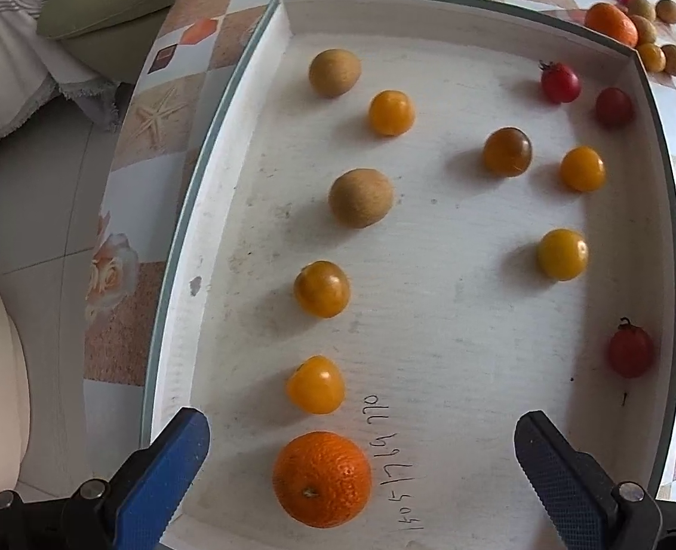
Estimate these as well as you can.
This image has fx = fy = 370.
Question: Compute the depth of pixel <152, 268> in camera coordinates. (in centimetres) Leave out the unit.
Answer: 17.3

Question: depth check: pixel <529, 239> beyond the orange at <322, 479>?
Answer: yes

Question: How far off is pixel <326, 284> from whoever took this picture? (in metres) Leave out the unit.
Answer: 0.135

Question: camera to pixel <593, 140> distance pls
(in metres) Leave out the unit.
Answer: 0.152

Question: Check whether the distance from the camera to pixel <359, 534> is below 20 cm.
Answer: yes

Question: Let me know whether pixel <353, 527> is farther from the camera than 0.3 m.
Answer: no

